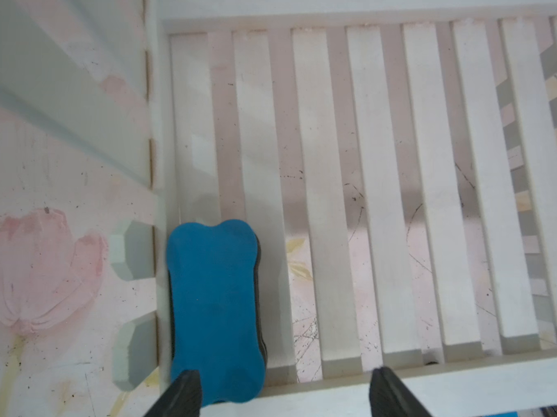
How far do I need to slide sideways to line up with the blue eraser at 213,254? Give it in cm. left by 3.1 centimeters
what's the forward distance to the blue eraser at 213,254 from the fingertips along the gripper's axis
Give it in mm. 37 millimeters
